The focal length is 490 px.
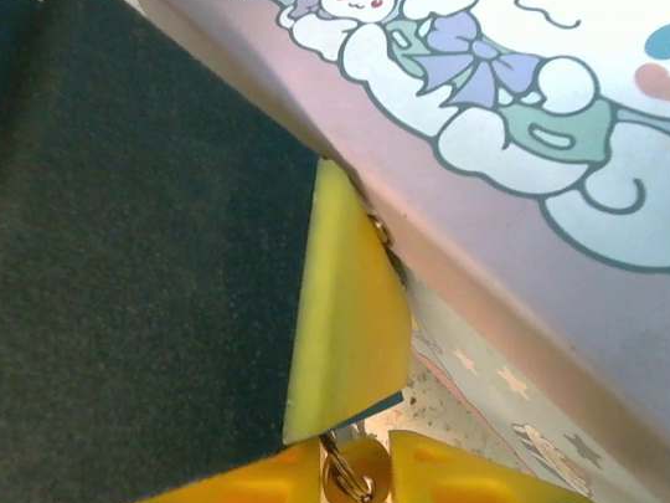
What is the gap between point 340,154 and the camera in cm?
7.0

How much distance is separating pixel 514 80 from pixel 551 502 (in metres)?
0.057

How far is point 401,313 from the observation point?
0.262ft

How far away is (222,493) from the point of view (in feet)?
0.226

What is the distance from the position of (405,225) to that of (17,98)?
4.5cm

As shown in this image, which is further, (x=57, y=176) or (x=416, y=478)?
(x=416, y=478)

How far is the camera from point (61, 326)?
4.2cm

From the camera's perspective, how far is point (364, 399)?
65 millimetres

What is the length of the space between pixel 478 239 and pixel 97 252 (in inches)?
1.63

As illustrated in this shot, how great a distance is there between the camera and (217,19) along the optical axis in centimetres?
9.0

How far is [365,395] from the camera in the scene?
0.065 metres

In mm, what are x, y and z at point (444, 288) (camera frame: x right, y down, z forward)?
(16, 5, 68)

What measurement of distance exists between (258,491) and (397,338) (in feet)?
0.101

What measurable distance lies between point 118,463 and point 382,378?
0.039 m

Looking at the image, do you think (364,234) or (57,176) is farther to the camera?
(364,234)

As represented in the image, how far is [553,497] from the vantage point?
6.2 centimetres

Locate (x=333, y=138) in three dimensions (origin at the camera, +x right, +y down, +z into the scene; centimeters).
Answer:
(0.0, -1.6, 7.1)

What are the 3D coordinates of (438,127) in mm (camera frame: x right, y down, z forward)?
(14, -17, 67)

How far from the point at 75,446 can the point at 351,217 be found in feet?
0.131

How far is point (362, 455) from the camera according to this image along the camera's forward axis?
0.268 feet
